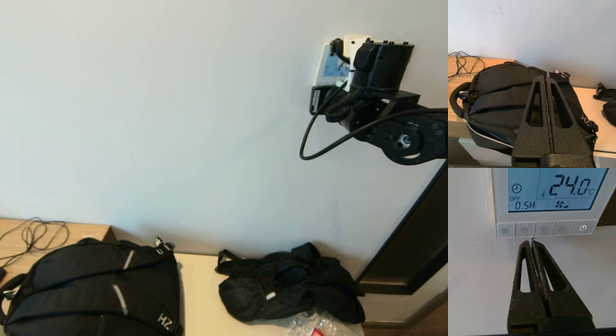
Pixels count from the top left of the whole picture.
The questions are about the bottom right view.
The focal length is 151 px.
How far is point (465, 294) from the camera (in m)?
0.217
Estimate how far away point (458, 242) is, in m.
0.148
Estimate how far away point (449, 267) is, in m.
0.172
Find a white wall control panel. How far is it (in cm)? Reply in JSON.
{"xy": [499, 202], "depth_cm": 10.3}
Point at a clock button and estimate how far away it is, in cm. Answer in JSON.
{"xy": [524, 230], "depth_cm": 11.5}
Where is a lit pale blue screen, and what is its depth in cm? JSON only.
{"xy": [553, 188], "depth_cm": 9.9}
